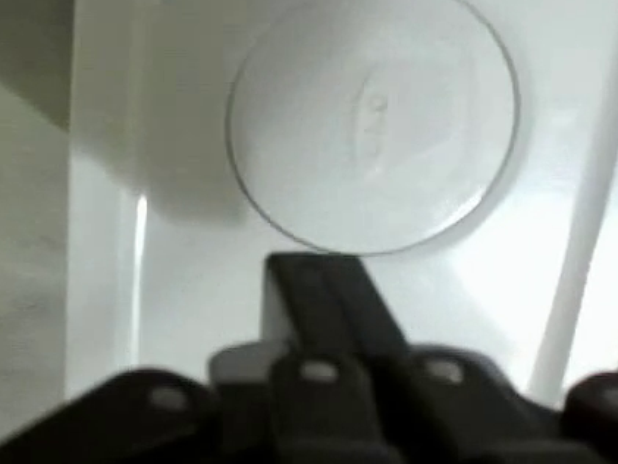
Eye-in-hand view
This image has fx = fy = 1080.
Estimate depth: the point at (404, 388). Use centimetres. 12.9 centimetres
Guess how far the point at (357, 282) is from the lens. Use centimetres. 16.0 centimetres
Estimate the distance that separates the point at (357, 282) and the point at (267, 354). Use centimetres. 2.0 centimetres
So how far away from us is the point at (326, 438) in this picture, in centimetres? 10.9 centimetres
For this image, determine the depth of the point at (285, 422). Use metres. 0.117 metres
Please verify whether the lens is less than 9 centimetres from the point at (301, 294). no
